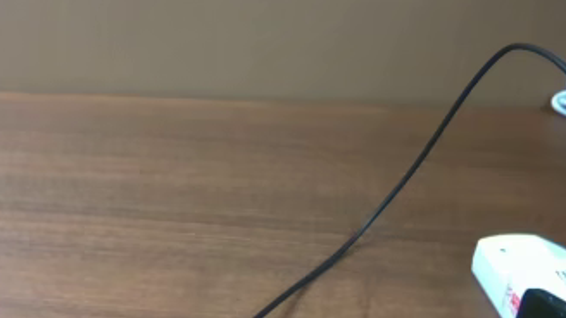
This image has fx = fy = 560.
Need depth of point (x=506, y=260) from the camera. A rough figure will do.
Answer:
0.37 m.
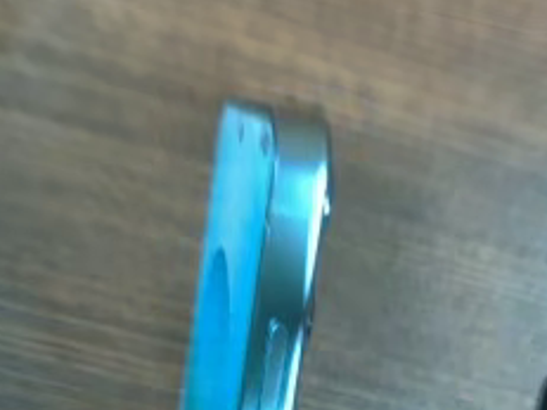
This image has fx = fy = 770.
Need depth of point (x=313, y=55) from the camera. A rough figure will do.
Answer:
0.16 m.
